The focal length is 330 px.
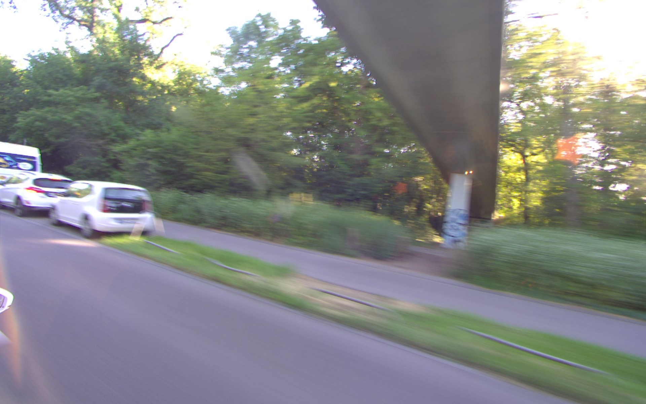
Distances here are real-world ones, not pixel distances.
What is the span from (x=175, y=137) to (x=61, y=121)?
22.2 ft

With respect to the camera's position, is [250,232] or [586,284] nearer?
[586,284]

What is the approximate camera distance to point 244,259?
7.82 metres

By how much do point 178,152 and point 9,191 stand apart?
6355 millimetres

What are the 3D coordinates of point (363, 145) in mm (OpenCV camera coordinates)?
(2741, -4375, 23042)

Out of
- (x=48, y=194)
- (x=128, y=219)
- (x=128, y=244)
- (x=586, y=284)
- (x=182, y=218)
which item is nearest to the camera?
(x=586, y=284)

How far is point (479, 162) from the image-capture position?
19087mm

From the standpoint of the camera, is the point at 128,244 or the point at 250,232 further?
the point at 250,232

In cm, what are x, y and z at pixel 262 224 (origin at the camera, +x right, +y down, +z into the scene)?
(-219, 46, 1171)

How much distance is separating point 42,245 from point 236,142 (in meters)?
8.80

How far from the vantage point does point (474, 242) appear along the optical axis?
9.16 meters

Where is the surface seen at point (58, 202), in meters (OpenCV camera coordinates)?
(-7.98, -0.25, 9.95)

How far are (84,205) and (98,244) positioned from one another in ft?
4.59

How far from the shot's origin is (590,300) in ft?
23.4

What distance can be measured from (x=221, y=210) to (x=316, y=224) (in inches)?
162

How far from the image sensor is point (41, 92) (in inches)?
752

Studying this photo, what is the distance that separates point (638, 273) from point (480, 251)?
3.03 metres

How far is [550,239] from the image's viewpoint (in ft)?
27.4

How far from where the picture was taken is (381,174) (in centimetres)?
2175

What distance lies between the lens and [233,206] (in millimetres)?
12953

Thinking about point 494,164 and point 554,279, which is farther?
point 494,164

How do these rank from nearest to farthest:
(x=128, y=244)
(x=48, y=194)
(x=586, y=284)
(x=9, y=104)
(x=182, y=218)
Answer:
1. (x=586, y=284)
2. (x=128, y=244)
3. (x=48, y=194)
4. (x=182, y=218)
5. (x=9, y=104)

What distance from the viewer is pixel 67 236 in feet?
28.8
